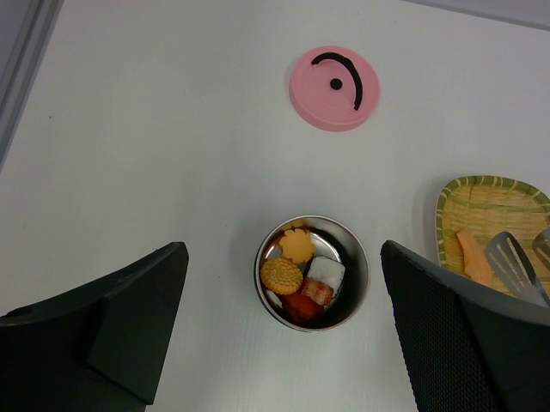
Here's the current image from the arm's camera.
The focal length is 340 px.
Work out how far the gripper fingertips are from the black handle at pixel (325, 56). Round it. Don't use digits.
Answer: Thirty-eight centimetres.
How far away along the pointing direction is the food at pixel (298, 249) from the gripper fingertips? Round it. Don't use digits.
Answer: Thirteen centimetres.
What is the remaining forward travel for the fingers to reach the lid at pixel (335, 86)? Round it. Don't use digits.
Answer: Thirty-three centimetres.
distance left right from fingers to the lid at pixel (335, 86)? Round it. Don't use digits.
Answer: Seven centimetres right.
left or right to line up w/ the food at pixel (298, 249)?
Answer: Right.
you're the gripper. is the yellow woven tray at pixel (487, 205) less than 17 centimetres from your fingertips? Answer yes or no.
Answer: No.
